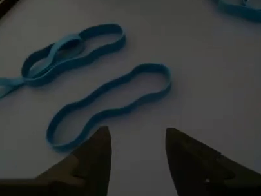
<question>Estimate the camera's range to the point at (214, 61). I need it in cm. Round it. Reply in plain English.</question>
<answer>Depth: 26 centimeters.</answer>
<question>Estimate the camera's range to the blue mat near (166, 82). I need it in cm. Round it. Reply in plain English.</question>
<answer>Depth: 25 centimeters.</answer>
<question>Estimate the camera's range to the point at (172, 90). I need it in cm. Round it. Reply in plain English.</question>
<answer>Depth: 24 centimeters.</answer>
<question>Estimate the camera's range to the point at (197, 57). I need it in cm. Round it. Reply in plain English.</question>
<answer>Depth: 26 centimeters.</answer>
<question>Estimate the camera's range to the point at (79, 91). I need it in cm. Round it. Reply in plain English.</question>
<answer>Depth: 25 centimeters.</answer>
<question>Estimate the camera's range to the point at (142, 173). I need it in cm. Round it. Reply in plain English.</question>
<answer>Depth: 19 centimeters.</answer>
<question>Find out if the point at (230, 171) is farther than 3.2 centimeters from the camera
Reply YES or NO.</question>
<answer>YES</answer>
